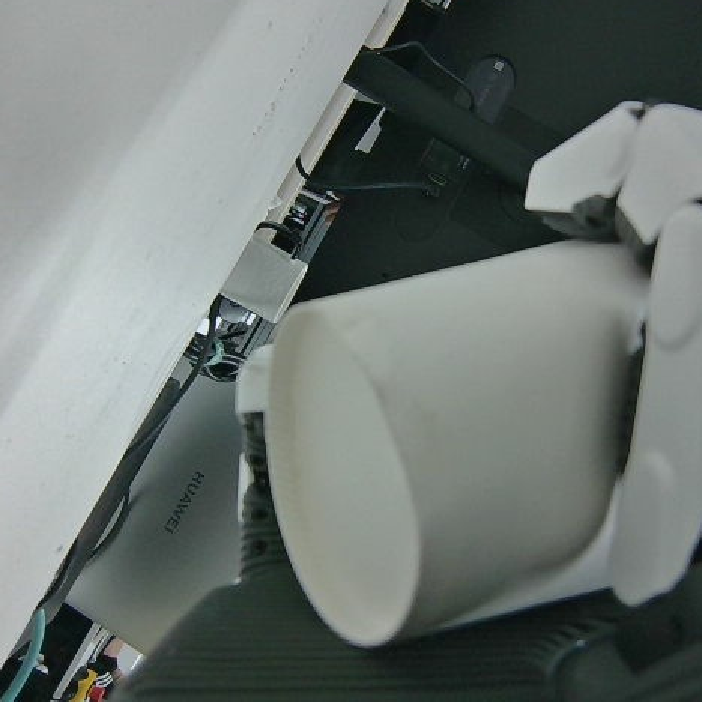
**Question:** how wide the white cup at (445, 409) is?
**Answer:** Around 61 millimetres, I'd say.

